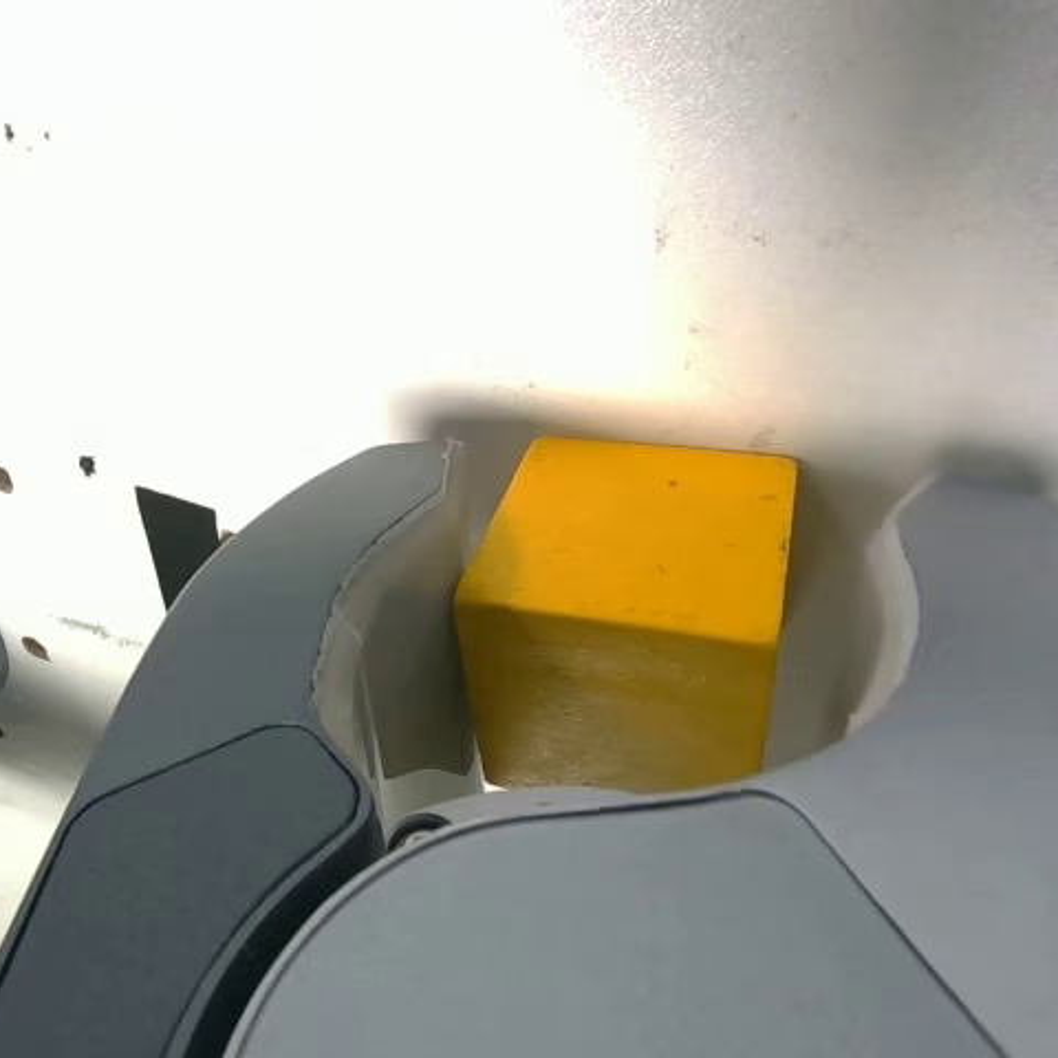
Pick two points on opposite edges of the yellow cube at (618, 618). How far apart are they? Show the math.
Physical span: about 3.9 cm
Endpoints: (454, 605), (780, 632)
Span in pixels = sqrt((780 - 454)^2 + (632 - 605)^2) = 327 px
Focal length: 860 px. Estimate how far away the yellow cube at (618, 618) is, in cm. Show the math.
Distance from the camera = focal length * physical span / span in pixels = 860 * 3.9 / 327 = 10.3 cm
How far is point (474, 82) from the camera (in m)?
0.110
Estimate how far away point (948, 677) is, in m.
0.071
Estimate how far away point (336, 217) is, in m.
0.129
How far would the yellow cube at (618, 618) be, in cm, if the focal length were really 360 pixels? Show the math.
Distance from the camera = focal length * physical span / span in pixels = 360 * 3.9 / 327 = 4.3 cm
